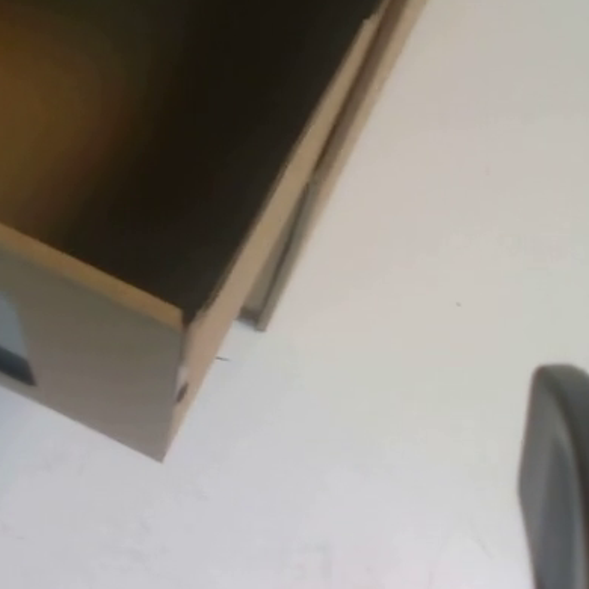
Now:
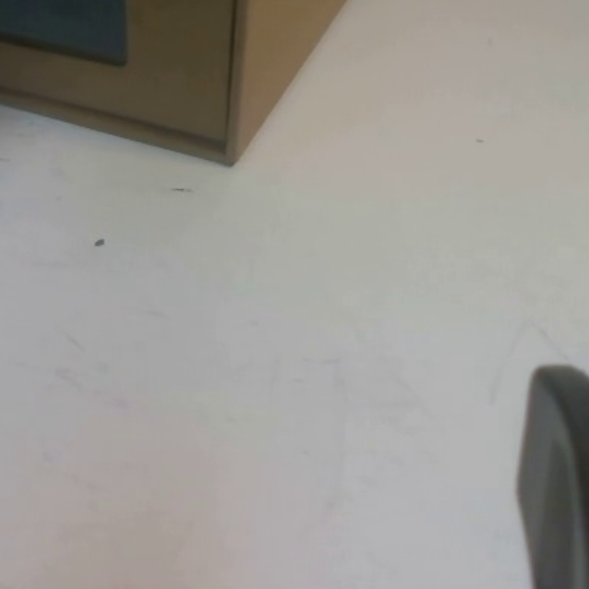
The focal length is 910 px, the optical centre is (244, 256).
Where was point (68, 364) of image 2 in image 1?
[157, 550]
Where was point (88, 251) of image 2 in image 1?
hidden
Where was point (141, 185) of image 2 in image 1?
hidden
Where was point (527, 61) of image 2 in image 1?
[524, 208]
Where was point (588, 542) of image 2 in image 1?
on the gripper
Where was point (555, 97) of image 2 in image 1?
[538, 259]
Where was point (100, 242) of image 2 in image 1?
hidden
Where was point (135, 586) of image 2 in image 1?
out of view
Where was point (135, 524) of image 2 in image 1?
out of view
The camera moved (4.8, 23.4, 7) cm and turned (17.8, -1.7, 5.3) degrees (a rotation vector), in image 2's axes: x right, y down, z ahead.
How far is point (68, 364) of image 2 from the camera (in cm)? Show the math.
Same point in image 1: (157, 550)
Lens distortion: small
Without the rotation = (157, 550) rotated by (-17.8, 1.7, -5.3) degrees = (219, 916)
Disparity in y = 916 - 364 = 552 px
Pixels from centre = 916 - 256 = 660 px
Depth = (focal length · move down - pixels from centre · move ahead) / disparity = (910 · 23.4 - 660 · 7) / 552 = (21294 - 4620) / 552 = 16674 / 552 = 30.2 cm
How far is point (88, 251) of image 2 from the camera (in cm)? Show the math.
Same point in image 1: hidden, so can't triangulate
Estimated depth ≈ 34.7 cm
